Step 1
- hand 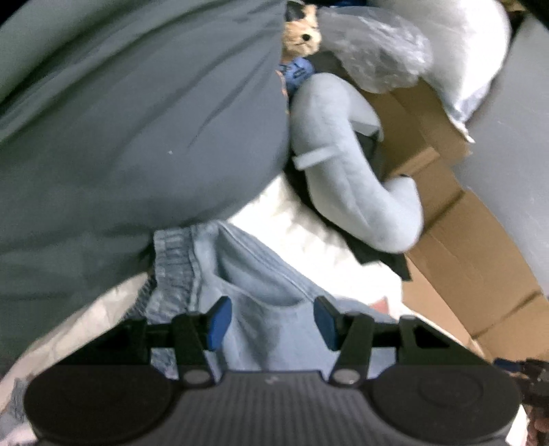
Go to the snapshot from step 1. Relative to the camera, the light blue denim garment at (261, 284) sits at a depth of 22 centimeters.
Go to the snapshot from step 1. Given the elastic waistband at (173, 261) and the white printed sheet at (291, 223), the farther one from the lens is the white printed sheet.
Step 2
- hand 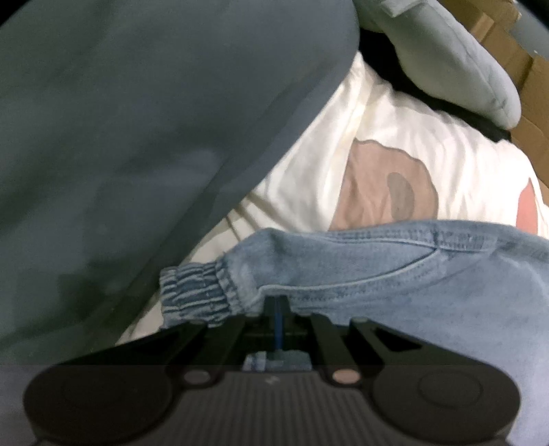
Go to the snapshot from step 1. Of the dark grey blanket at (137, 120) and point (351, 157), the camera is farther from point (351, 157).
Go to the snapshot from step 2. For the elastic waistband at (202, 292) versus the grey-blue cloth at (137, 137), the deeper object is the elastic waistband.
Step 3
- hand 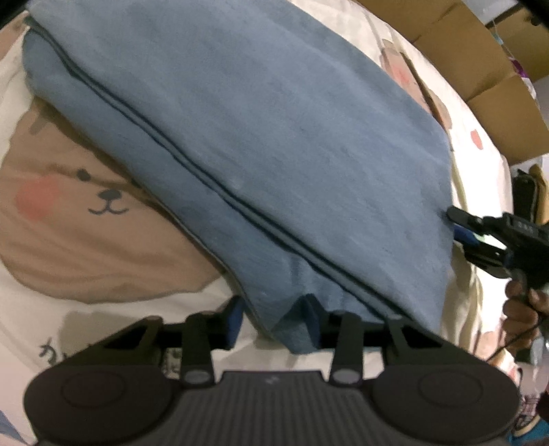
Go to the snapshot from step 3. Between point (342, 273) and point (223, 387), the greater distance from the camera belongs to point (342, 273).
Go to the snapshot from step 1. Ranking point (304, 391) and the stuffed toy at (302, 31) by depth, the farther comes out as the stuffed toy at (302, 31).
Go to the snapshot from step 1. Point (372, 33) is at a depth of 25 centimeters.
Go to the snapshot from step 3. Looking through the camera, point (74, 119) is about 11 centimeters away.
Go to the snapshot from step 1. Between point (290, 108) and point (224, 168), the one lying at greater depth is point (290, 108).
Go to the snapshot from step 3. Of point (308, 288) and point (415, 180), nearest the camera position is point (308, 288).
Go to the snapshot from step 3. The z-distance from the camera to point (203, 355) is 7 centimeters.
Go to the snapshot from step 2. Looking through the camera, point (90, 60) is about 7 centimeters away.
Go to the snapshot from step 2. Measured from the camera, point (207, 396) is 5 centimeters away.
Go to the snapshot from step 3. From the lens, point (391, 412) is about 4 centimeters away.
